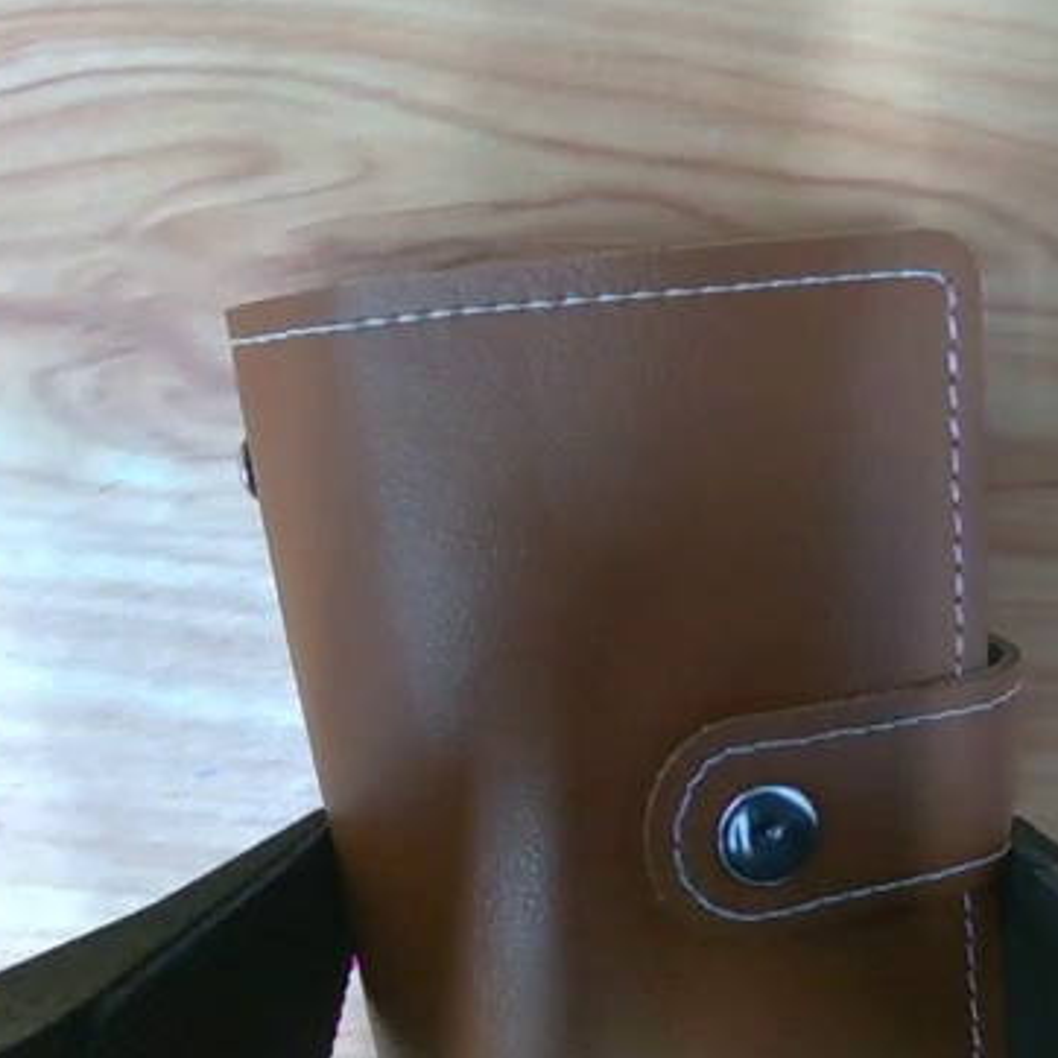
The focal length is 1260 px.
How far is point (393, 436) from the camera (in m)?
0.109
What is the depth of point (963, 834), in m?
0.121
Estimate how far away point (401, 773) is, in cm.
11.8
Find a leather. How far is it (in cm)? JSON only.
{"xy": [623, 457], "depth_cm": 10.9}
